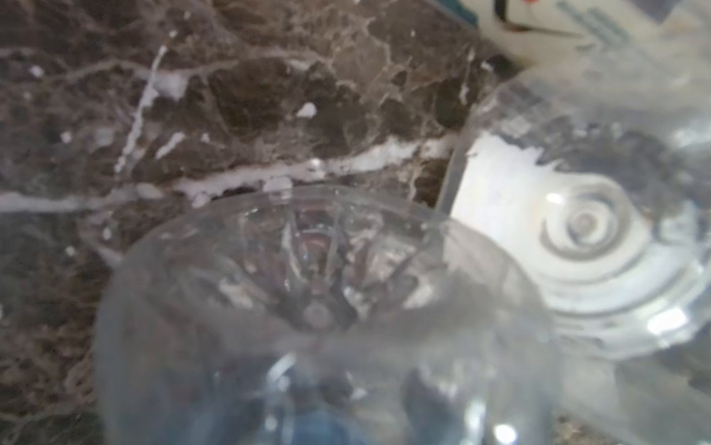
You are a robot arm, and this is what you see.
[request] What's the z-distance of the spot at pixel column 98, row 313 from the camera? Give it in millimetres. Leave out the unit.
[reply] 83
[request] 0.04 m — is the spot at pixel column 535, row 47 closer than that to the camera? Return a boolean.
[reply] false
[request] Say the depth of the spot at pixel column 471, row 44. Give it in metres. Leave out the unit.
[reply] 0.099
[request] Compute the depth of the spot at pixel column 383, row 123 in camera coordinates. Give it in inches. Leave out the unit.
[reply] 3.8
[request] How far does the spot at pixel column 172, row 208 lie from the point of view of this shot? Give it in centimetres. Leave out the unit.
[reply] 8.2
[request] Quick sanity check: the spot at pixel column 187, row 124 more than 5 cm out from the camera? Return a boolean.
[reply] true
